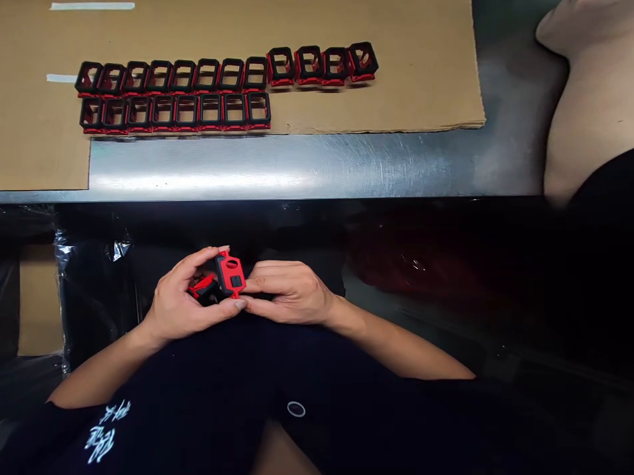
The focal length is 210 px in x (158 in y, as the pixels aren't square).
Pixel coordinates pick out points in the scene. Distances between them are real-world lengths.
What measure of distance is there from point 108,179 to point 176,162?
101 millimetres

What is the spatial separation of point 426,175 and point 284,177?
7.70 inches

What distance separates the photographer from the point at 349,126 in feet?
1.105

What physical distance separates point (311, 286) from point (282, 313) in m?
0.047

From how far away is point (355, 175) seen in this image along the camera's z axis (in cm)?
34.0

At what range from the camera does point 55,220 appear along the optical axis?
22.9 centimetres

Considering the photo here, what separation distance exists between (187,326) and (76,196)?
269 millimetres

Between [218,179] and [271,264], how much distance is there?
0.166 meters

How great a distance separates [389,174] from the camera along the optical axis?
1.179 feet

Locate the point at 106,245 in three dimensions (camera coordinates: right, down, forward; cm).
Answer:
(-42.1, 2.7, 31.9)

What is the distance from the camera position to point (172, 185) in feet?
0.776

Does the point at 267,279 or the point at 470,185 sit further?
the point at 470,185

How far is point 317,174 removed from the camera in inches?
12.50

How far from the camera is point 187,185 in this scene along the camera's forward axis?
0.245m

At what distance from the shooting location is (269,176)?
0.292 metres

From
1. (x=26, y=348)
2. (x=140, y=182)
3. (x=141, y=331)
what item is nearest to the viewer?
(x=141, y=331)

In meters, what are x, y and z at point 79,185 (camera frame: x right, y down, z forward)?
(-0.299, -0.094, 0.181)

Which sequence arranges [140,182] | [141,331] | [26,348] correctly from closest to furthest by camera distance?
[141,331] → [140,182] → [26,348]

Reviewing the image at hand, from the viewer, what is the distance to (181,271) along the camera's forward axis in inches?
7.13

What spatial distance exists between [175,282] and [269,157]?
250mm

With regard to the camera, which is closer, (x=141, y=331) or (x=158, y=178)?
(x=141, y=331)

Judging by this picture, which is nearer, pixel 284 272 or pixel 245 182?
pixel 284 272

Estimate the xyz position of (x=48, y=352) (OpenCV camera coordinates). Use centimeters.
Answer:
(-78.7, 49.7, 39.2)
